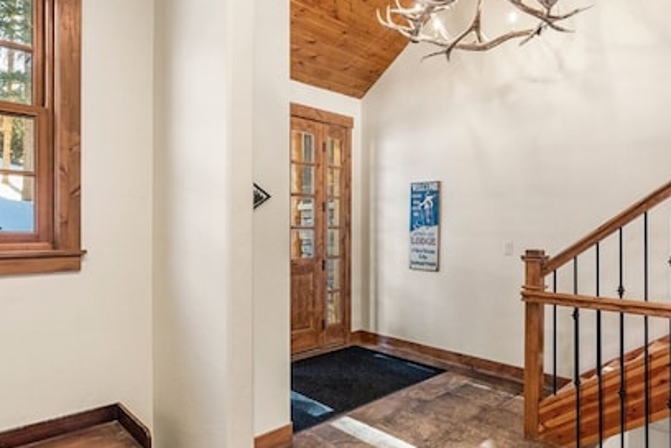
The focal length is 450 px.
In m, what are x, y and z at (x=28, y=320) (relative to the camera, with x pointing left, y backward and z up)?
(1.27, -1.88, -0.40)

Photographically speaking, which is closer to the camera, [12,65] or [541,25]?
[12,65]

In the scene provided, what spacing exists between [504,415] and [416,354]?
1467 millimetres

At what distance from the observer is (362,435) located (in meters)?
2.85

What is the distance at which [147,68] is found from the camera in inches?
85.8

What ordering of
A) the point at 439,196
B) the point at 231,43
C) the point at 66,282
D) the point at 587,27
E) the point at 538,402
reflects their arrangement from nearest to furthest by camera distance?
the point at 231,43 → the point at 66,282 → the point at 538,402 → the point at 587,27 → the point at 439,196

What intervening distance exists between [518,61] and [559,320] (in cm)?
220

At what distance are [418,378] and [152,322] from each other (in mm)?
2494

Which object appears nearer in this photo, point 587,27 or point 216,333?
point 216,333

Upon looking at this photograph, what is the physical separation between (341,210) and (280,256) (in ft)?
7.48

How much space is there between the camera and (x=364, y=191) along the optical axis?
5142 millimetres

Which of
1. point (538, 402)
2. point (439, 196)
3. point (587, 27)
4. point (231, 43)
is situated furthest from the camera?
point (439, 196)

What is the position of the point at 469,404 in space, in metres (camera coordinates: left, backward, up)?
(-1.00, -3.31, -1.34)

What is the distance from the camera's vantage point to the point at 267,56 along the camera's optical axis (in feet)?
8.51

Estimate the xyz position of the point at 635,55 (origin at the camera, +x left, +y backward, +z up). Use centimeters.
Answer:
(-224, -327, 125)

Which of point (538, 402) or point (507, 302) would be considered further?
point (507, 302)

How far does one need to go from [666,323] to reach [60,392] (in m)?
3.74

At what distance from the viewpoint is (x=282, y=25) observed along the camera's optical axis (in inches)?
105

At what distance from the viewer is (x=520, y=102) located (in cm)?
382

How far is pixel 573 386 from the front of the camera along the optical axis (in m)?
2.74

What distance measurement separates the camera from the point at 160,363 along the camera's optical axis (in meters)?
2.14

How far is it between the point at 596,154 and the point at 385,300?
8.20 feet

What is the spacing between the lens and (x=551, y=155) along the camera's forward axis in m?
3.66
